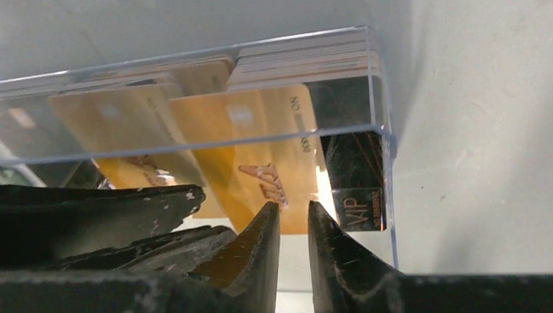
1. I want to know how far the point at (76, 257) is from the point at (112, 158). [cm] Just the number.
6.3
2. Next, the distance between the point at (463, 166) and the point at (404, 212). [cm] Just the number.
4.7
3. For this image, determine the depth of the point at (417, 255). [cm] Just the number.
24.3
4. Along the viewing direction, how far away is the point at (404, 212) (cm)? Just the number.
21.2
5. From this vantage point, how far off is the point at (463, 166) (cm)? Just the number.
18.0
